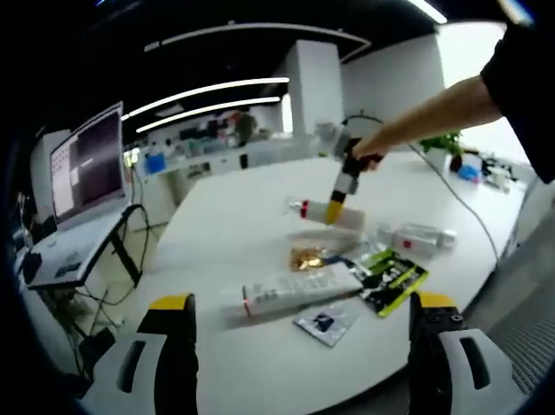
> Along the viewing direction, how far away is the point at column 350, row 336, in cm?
16.4 cm
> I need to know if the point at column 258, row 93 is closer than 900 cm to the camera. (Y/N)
Y
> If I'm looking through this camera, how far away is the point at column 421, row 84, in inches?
61.5 in
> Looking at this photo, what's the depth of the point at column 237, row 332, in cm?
19.2 cm
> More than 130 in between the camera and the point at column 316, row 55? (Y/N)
N
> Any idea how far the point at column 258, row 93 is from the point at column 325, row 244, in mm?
5262 mm
